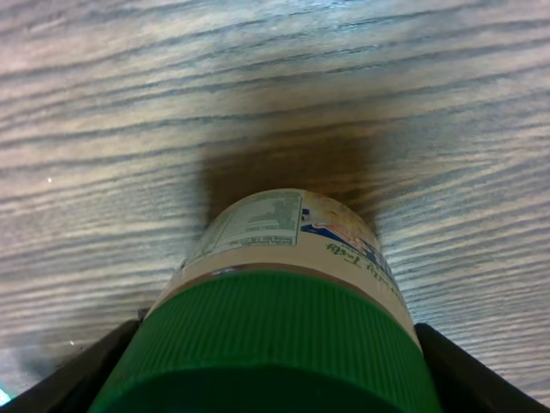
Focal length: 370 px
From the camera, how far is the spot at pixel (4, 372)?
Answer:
0.167 m.
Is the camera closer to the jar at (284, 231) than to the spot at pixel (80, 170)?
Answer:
Yes.
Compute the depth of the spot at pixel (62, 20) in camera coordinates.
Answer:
0.118 m.
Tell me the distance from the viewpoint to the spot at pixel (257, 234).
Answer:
0.092 m.
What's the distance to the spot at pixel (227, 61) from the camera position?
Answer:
0.117 m.
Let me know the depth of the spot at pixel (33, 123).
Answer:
0.129 m.
